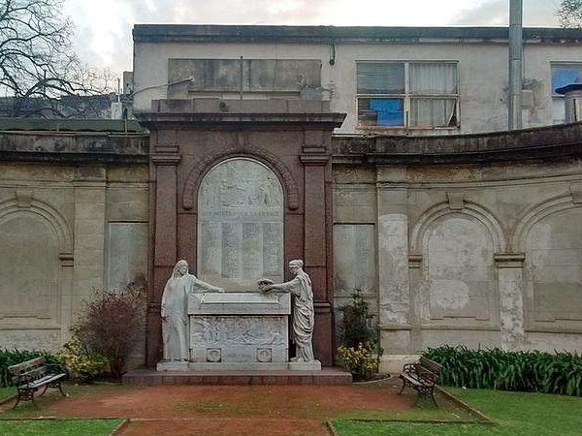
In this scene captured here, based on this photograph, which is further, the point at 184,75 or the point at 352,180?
the point at 184,75

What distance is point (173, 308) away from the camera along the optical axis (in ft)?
42.1

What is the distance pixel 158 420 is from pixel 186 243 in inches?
200

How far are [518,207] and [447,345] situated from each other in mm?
3238

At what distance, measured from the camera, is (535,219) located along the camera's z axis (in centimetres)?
1431

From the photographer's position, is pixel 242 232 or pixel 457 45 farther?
pixel 457 45

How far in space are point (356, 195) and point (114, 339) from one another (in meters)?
5.86

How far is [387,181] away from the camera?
48.6ft

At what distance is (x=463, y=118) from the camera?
1827 cm

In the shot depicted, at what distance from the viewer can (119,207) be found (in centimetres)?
1459

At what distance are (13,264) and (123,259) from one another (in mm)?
2295

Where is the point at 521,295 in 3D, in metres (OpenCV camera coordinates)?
(4.74, 1.59, 14.28)

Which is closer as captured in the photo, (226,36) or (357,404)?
(357,404)

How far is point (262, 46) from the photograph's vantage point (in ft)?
59.8

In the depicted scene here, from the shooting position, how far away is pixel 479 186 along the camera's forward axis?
48.6 feet

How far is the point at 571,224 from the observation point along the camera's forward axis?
45.7 feet

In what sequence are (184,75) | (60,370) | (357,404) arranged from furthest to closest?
(184,75), (60,370), (357,404)

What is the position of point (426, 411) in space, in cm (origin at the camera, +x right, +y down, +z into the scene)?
(200, 287, 1022)

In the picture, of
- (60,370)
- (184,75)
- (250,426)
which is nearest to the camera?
(250,426)

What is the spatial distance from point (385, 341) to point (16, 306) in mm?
7752

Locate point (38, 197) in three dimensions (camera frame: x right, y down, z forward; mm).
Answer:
(-5401, -446, 14450)

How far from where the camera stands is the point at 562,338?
13778 mm

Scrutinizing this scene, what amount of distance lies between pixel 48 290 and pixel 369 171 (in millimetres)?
7302
